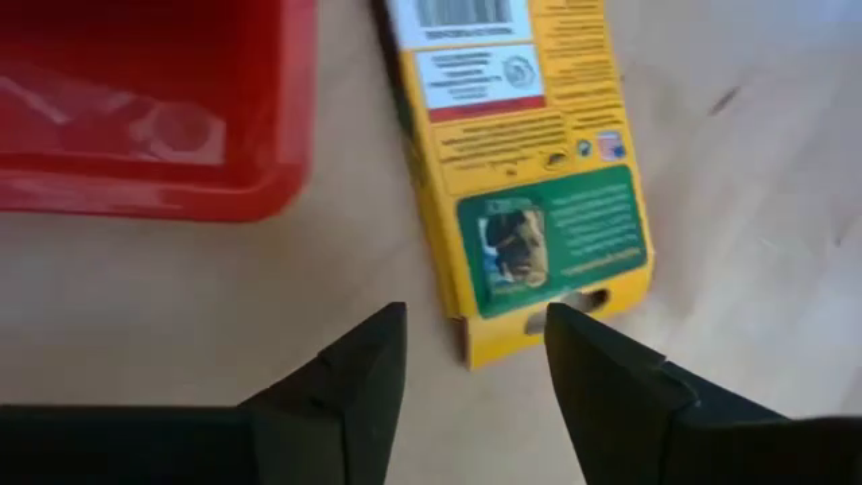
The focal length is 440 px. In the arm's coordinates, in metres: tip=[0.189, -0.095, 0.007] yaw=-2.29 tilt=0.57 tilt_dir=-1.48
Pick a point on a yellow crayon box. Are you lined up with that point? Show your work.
Yellow crayon box: at (504, 76)
Going straight down, the gripper lands at: (455, 318)
Offset right in the picture ≈ 0.012 m
Offset up in the picture ≈ 0.068 m
Picture right, in the arm's axes = (cos(yaw), sin(yaw)) = (cos(-2.29), sin(-2.29)) = (-0.659, -0.752)
Picture up, in the arm's axes = (-sin(yaw), cos(yaw)) = (0.752, -0.659)
Move = offset right × picture right + offset up × picture up = 0.012 × (-0.659, -0.752) + 0.068 × (0.752, -0.659) = (0.043, -0.054) m
Target = tip + move = (0.189, -0.095) + (0.043, -0.054) = (0.232, -0.149) m
Distance to move = √(0.043² + (-0.054)²) = 0.069 m
Lined up (within 0.02 m)? 0.069 ≥ 0.02, so no
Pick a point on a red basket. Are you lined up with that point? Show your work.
Red basket: at (156, 88)
Going straight down, the gripper lands at: (455, 318)
Offset right in the picture ≈ -0.074 m
Offset up in the picture ≈ 0.055 m
Picture right, in the arm's axes = (cos(yaw), sin(yaw)) = (cos(-2.29), sin(-2.29)) = (-0.659, -0.752)
Picture up, in the arm's axes = (-sin(yaw), cos(yaw)) = (0.752, -0.659)
Move = offset right × picture right + offset up × picture up = -0.074 × (-0.659, -0.752) + 0.055 × (0.752, -0.659) = (0.090, 0.019) m
Target = tip + move = (0.189, -0.095) + (0.090, 0.019) = (0.279, -0.076) m
Distance to move = √(0.090² + 0.019²) = 0.092 m
Lined up (within 0.02 m)? 0.092 ≥ 0.02, so no
